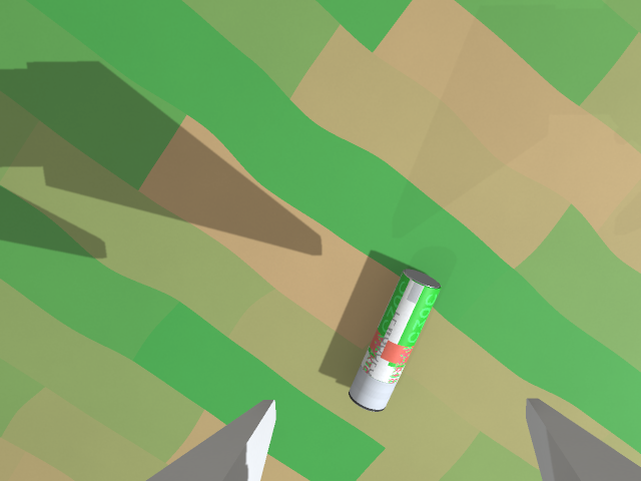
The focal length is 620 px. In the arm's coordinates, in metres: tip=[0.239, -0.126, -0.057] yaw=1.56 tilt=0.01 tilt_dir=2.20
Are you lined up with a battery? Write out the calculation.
Battery: pixel (394, 340)
Going straight down, the gripper lands at: (399, 343)
Error right in the image ≈ -0.002 m
Error up in the image ≈ 0.001 m
Image right, in the arm's axes = (cos(yaw), sin(yaw)) = (cos(1.56), sin(1.56)) = (0.011, 1.000)
Image up, in the arm's axes = (-sin(yaw), cos(yaw)) = (-1.000, 0.011)
Move = error right × image right + error up × image up = -0.002 × (0.011, 1.000) + 0.001 × (-1.000, 0.011) = (-0.001, -0.002) m
Target = tip + move = (0.239, -0.126) + (-0.001, -0.002) = (0.238, -0.128) m
Length of the move = √((-0.001)² + (-0.002)²) = 0.002 m
Lined up (within 0.02 m)? 0.002 < 0.02, so yes
